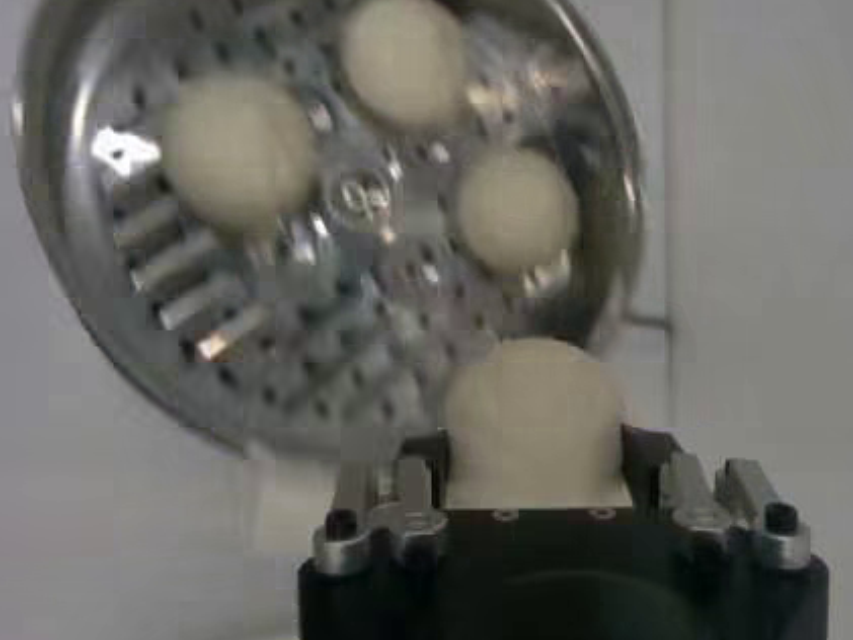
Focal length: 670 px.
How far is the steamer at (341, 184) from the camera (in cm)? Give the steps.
Physical size: about 29.1 cm
Opposite edges: (21, 184), (643, 184)
Apparent size = 643 - 21 = 622 px
Distance = focal length * physical size / apparent size = 670 * 29.1 / 622 = 31.3 cm
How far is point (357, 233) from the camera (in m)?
0.377
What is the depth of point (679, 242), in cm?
65.6
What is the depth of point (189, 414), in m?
0.291
